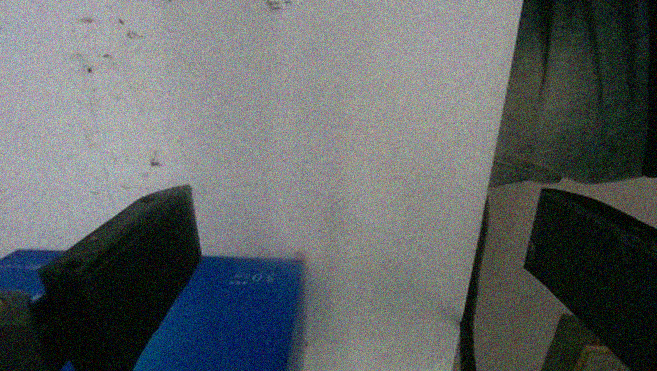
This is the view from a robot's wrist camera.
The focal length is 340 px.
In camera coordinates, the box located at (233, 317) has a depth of 215 millimeters.
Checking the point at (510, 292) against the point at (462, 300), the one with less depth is the point at (462, 300).
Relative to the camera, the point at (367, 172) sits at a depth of 257 millimeters.
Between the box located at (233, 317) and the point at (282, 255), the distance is 76 millimeters.
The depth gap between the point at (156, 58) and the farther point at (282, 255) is 52 millimeters.
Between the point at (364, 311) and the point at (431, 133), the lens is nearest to the point at (431, 133).
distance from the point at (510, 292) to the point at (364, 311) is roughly 978 millimeters
